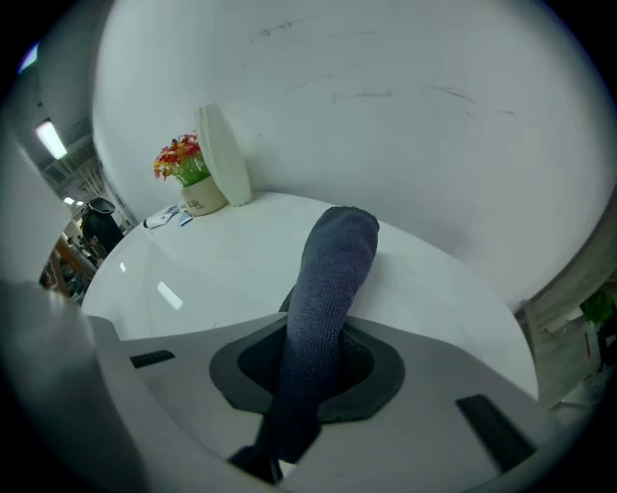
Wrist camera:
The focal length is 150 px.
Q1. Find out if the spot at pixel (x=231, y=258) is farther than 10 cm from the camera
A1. yep

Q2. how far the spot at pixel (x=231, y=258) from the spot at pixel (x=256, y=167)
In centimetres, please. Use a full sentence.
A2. The distance from the spot at pixel (x=231, y=258) to the spot at pixel (x=256, y=167) is 21.7 cm.

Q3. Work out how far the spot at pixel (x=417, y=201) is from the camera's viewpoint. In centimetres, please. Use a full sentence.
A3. The spot at pixel (x=417, y=201) has a depth from the camera of 21.5 cm.

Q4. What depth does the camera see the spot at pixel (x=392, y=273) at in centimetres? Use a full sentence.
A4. From where the picture was taken, the spot at pixel (x=392, y=273) is about 13.3 cm away.

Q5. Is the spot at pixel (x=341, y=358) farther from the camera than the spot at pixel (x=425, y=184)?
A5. nope

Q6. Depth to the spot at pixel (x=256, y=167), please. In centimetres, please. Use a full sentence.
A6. From the lens, the spot at pixel (x=256, y=167) is about 29.0 cm away.

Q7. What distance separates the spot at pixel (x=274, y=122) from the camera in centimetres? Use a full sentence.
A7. The depth of the spot at pixel (x=274, y=122) is 21.4 cm.

